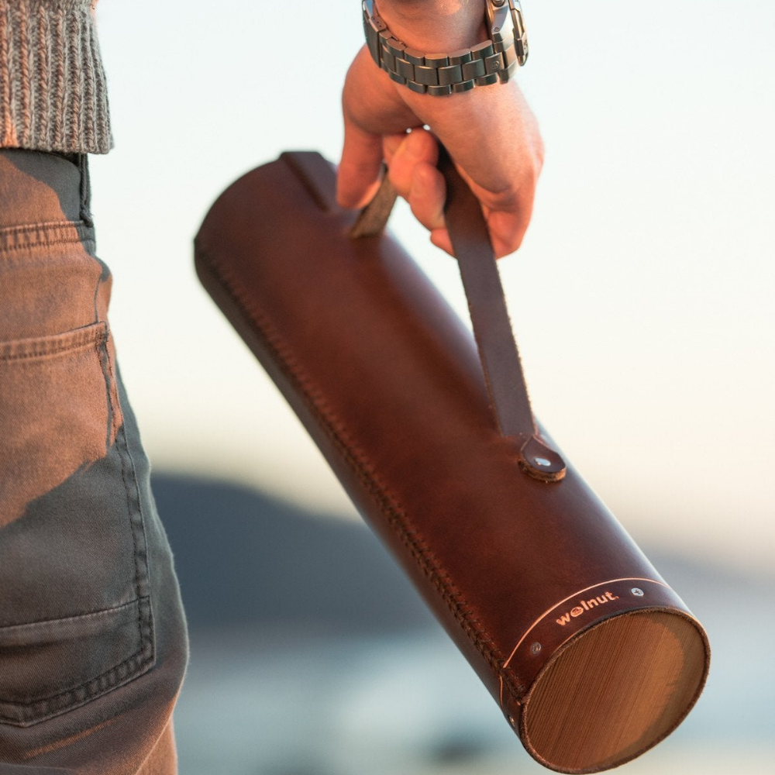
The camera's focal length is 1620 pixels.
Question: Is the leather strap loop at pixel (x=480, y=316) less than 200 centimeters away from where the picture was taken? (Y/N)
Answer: Y

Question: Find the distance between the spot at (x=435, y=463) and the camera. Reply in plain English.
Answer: It's roughly 90.4 centimeters from the lens.

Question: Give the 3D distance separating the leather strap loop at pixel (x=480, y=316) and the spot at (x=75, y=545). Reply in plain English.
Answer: Roughly 28.8 centimeters.

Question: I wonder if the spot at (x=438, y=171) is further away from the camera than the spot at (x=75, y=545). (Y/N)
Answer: Y

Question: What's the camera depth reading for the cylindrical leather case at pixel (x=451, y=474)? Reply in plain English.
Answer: Close to 89.4 centimeters.

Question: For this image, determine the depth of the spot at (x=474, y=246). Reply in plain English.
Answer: Roughly 91.8 centimeters.

